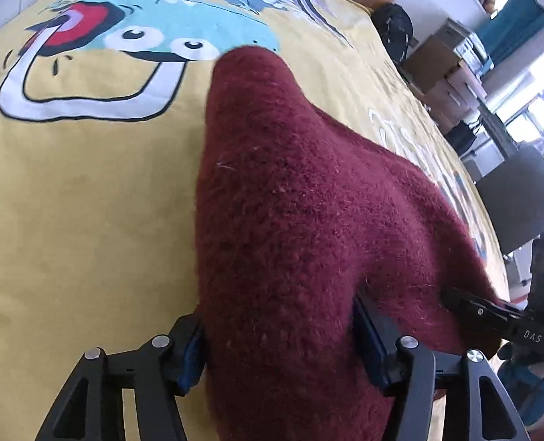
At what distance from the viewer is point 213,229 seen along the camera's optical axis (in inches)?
3.77

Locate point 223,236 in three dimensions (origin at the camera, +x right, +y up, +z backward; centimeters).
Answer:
(-1.9, -0.6, -9.3)

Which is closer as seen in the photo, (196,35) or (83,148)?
(83,148)

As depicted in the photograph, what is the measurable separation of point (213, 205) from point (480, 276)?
23.1 centimetres

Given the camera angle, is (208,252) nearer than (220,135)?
Yes

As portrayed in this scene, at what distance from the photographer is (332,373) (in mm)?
79

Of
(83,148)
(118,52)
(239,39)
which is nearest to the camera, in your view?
(83,148)

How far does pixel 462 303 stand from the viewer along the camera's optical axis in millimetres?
147

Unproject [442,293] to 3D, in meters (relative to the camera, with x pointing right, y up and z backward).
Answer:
(0.138, -0.058, -0.157)

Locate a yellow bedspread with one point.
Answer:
[80, 207]

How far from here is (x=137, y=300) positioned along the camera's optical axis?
0.404ft

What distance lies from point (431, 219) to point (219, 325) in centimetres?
19.3

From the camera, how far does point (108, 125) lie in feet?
0.531

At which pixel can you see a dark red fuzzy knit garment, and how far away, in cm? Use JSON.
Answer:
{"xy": [292, 215], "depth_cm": 9.6}

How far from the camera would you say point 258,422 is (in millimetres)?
68

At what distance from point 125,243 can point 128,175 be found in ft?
0.171

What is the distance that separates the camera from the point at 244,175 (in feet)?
0.326

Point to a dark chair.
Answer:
[521,203]

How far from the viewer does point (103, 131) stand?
158 mm
